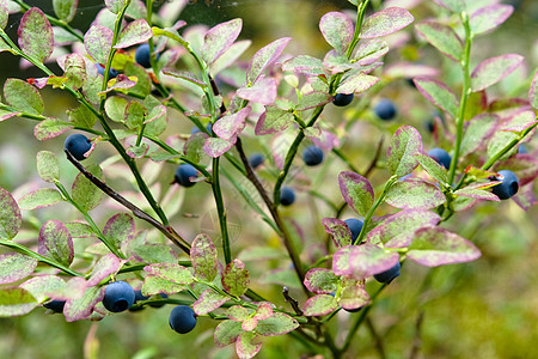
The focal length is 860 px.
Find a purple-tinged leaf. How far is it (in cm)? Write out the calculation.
Location: (440, 248)
Edges: (409, 247), (480, 251)
Size in the image = √((480 − 409)² + (251 − 247)²) = 71 px
Actual size ≈ 1.7 cm
Distance from the camera = focal length × actual size / size in the image = 860 × 1.7 / 71 = 20.6 cm
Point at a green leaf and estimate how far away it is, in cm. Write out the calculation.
Location: (36, 35)
Edges: (31, 7), (42, 62)
Size in the image = √((42 − 31)² + (62 − 7)²) = 56 px
Actual size ≈ 1.5 cm
Distance from the camera = focal length × actual size / size in the image = 860 × 1.5 / 56 = 23.0 cm
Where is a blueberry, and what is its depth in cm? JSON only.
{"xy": [118, 297], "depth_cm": 22.6}
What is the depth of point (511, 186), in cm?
25.3
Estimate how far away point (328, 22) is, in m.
0.24
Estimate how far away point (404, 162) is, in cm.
23.4
